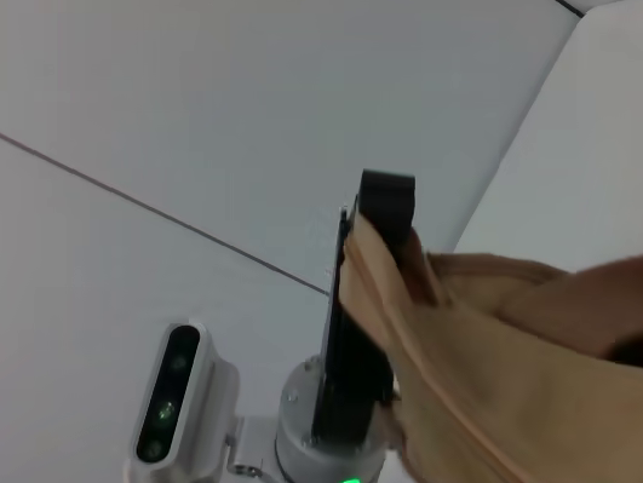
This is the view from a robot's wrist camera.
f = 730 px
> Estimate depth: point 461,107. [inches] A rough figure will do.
31 inches.
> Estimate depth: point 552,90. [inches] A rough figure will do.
30 inches.
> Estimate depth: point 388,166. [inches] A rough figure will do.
31 inches.
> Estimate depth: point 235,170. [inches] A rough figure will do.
30 inches.
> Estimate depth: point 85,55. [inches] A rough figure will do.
29 inches.
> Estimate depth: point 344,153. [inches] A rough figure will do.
31 inches.
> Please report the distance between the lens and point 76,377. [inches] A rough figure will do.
31 inches.
